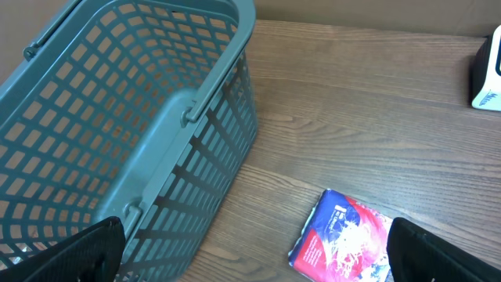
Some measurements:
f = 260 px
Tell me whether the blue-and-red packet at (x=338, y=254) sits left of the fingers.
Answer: No.
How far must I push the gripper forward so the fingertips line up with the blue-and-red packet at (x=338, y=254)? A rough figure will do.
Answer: 7 in.
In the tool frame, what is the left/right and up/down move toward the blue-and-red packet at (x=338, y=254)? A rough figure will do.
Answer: 5 in right / 9 in down.
